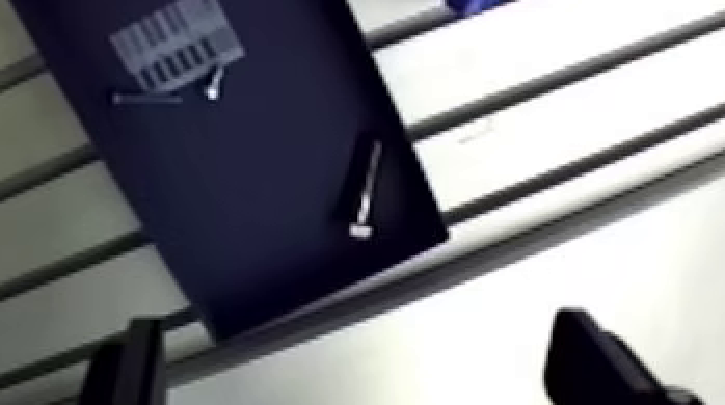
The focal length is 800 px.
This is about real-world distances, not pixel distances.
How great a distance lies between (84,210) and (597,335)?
284 millimetres

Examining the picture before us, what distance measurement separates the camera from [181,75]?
352 mm

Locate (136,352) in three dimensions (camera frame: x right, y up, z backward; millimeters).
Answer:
(-42, -28, -143)

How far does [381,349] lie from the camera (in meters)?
0.419

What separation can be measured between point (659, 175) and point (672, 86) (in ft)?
0.164

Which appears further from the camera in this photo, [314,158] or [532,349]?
[532,349]

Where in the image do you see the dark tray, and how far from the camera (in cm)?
(258,262), 39.2 cm

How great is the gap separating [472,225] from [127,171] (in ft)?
0.580

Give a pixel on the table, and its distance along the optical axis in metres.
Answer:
(630, 117), 0.407 metres

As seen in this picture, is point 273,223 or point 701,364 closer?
point 273,223

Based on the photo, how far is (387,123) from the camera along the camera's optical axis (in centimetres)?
37.6

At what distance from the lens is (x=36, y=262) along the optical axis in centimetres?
37.8

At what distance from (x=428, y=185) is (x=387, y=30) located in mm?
76

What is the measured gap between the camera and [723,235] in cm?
43.3

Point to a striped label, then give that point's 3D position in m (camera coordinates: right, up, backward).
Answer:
(173,40), at (-0.083, 0.073, -0.345)

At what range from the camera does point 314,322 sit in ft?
1.347

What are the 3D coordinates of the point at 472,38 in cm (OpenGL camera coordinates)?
(5.4, 7.8, -37.7)

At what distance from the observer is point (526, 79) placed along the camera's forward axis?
1.274ft

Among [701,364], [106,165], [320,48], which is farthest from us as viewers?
[701,364]

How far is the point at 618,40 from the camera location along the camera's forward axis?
39.0cm
